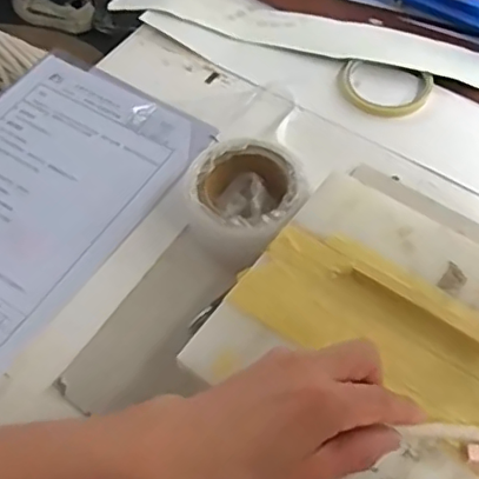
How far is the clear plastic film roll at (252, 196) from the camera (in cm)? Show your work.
Opposite edges: (283, 146), (200, 244)
Physical size ~ 10.9 cm
Size in pixels = sqrt((283 - 200)**2 + (244 - 146)**2) = 128 px
Focal length ~ 660 px
Distance = focal length * physical size / size in pixels = 660 * 10.9 / 128 = 56.2 cm
